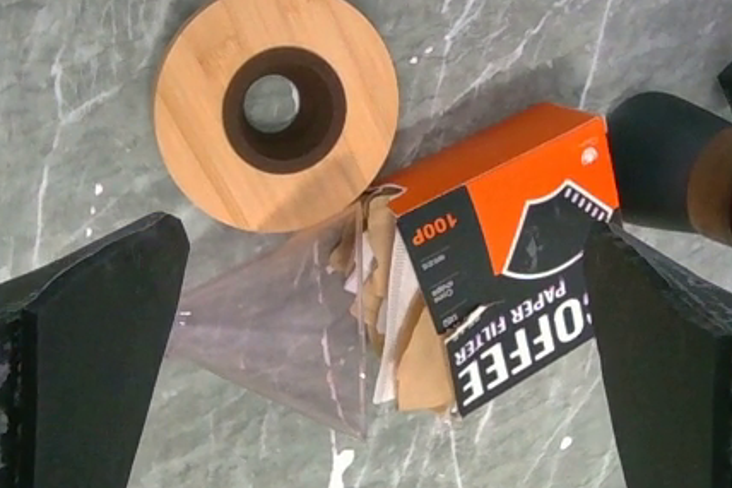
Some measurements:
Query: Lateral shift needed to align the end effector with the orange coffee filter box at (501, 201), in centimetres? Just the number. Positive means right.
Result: +5.1
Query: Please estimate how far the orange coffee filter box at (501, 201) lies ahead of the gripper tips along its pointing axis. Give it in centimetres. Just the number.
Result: 14.0
